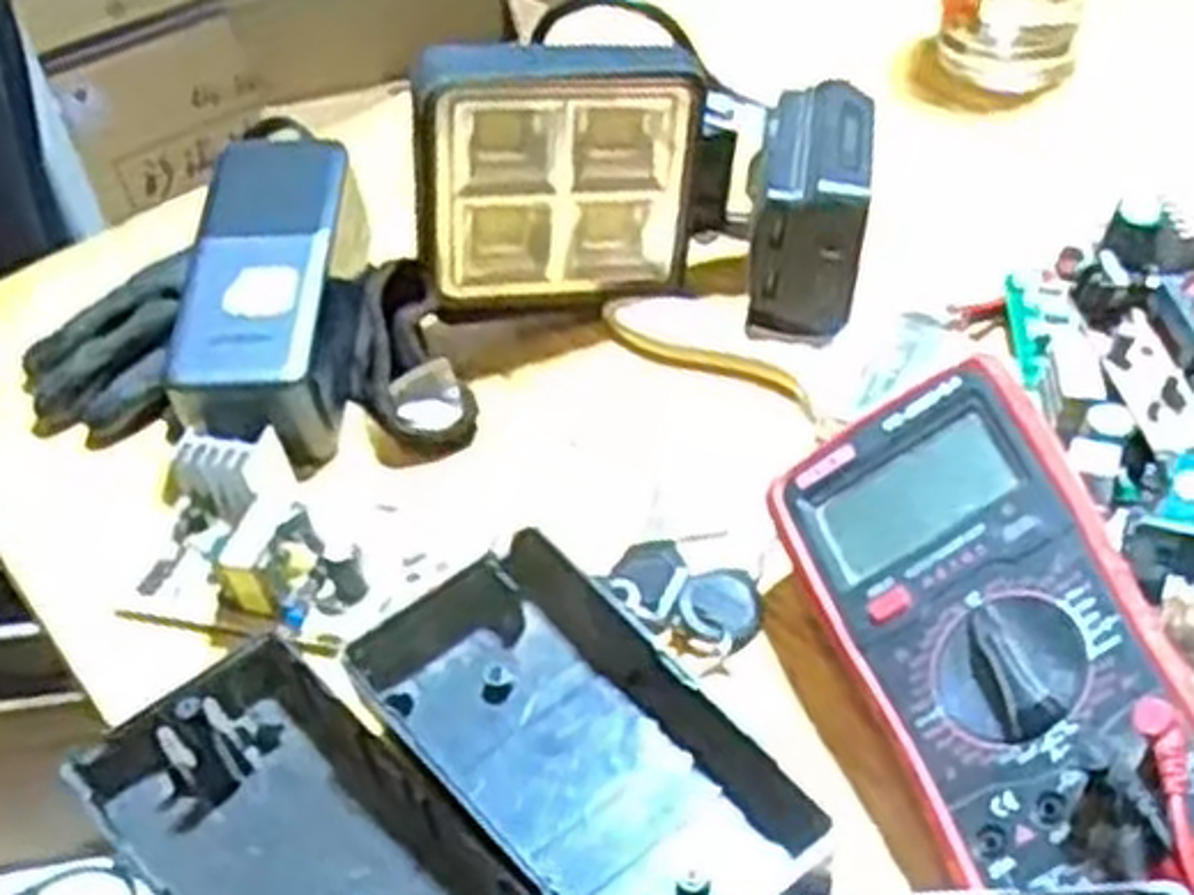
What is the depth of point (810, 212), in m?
0.59
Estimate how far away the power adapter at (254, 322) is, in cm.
60.9
